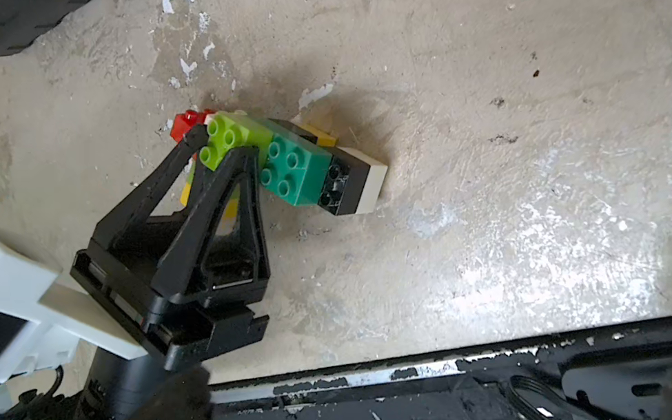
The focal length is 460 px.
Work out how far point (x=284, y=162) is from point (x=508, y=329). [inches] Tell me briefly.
It's about 6.6 inches.

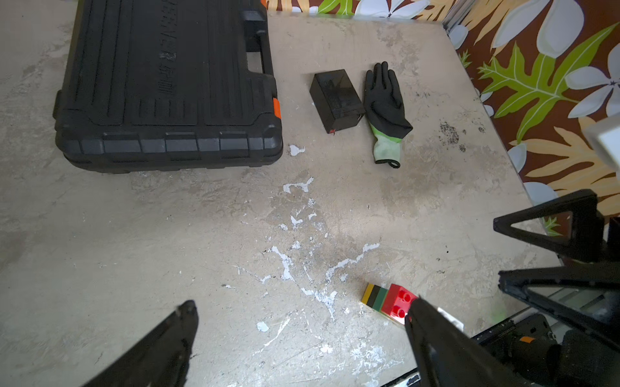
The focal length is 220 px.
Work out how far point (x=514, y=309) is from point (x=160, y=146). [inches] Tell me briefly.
It's about 26.2 inches.

